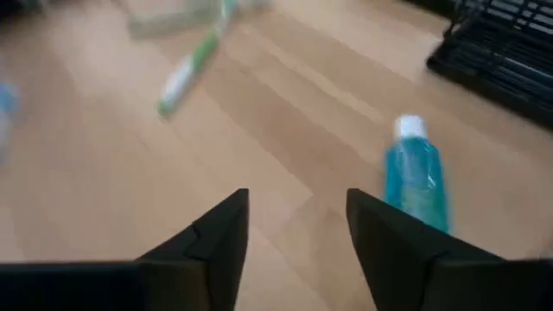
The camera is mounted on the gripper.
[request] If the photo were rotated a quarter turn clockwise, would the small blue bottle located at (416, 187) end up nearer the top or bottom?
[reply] Bottom
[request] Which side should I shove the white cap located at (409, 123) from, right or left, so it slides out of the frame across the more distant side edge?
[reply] Right
